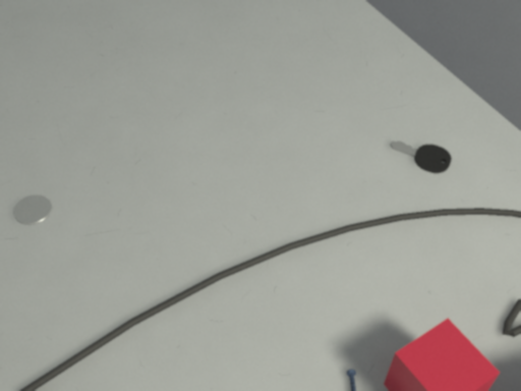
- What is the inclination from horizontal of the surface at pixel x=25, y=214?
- 0°
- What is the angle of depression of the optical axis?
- 50°
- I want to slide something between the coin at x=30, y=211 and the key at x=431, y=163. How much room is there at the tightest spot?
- 9.5 inches
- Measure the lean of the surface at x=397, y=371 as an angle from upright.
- 0°
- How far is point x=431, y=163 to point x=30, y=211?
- 10.9 inches
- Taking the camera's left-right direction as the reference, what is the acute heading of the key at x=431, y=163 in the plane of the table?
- 28°
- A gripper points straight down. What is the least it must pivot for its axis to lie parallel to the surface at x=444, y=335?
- 90°
